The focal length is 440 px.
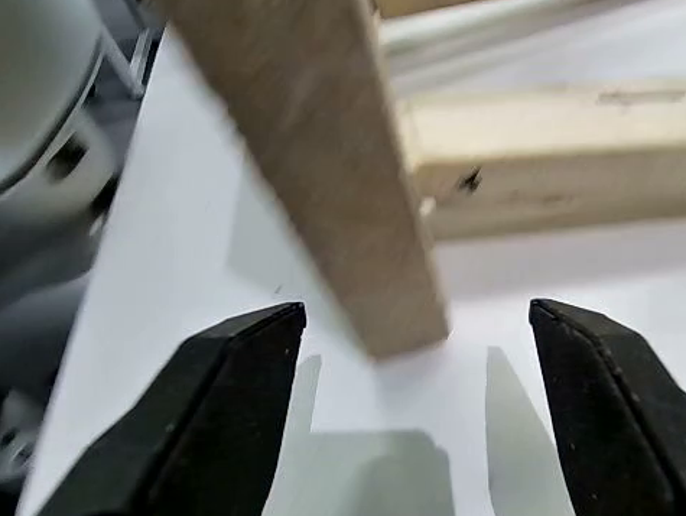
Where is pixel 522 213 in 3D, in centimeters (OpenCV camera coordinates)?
(5.9, -1.5, 14.0)

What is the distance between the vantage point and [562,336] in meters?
0.076

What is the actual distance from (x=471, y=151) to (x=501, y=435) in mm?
82

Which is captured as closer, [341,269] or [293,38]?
[293,38]

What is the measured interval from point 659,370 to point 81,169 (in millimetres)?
227

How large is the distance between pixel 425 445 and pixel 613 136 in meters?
0.105

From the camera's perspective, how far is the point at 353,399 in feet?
0.406

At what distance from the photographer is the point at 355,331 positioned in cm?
11.9

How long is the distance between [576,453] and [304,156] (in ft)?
0.228

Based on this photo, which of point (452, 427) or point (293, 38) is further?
point (452, 427)

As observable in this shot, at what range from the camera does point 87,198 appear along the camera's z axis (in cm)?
21.6

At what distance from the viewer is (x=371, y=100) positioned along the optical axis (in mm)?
72

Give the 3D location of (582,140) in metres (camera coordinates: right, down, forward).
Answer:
(0.071, -0.035, 0.125)

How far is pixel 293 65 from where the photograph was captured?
6.8 cm

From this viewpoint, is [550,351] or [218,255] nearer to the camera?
[550,351]

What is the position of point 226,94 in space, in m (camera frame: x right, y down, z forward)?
(-0.017, -0.024, 0.070)

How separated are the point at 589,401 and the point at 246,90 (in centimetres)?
7.1

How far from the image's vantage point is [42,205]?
203 millimetres

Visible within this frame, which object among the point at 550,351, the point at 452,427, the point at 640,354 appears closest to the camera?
the point at 640,354

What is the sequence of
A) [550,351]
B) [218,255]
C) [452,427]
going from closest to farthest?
[550,351] → [452,427] → [218,255]

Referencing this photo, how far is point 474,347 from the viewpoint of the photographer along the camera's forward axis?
0.407 feet

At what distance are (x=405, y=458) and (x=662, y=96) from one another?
0.138 metres

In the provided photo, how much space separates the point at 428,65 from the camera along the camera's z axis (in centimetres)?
23.8
